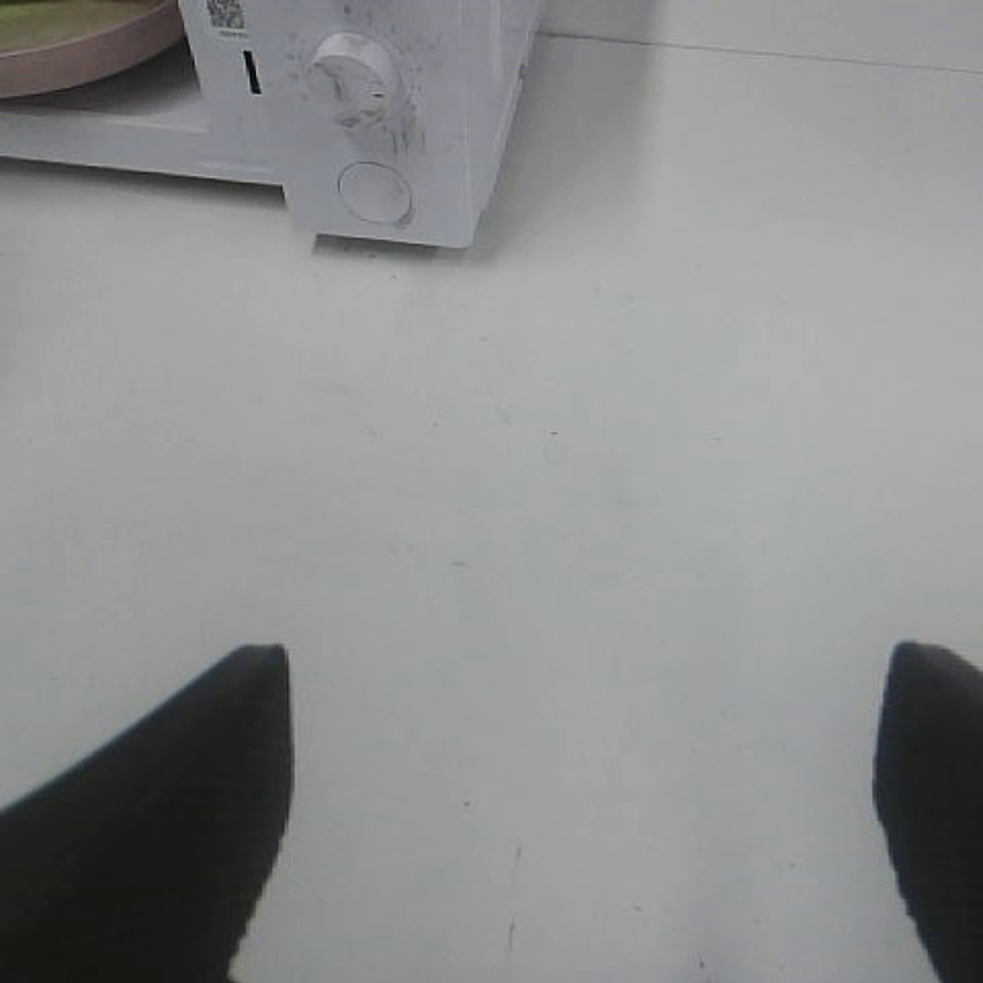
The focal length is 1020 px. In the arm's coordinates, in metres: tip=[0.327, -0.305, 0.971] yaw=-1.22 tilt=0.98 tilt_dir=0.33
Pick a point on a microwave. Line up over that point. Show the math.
Microwave: pixel (373, 107)
Going straight down, the gripper lands: below the picture
Offset right in the picture ≈ -0.080 m
Offset up in the picture ≈ 0.334 m
Picture right, in the arm's axes = (cos(yaw), sin(yaw)) = (cos(-1.22), sin(-1.22)) = (0.344, -0.939)
Picture up, in the arm's axes = (-sin(yaw), cos(yaw)) = (0.939, 0.344)
Move = offset right · picture right + offset up · picture up = -0.080 · (0.344, -0.939) + 0.334 · (0.939, 0.344) = (0.286, 0.190) m
Goal = tip + move = (0.327, -0.305) + (0.286, 0.190) = (0.613, -0.115) m
Length of the move = √(0.286² + 0.190²) = 0.343 m
Lined up already (within 0.02 m)? 0.343 ≥ 0.02, so no
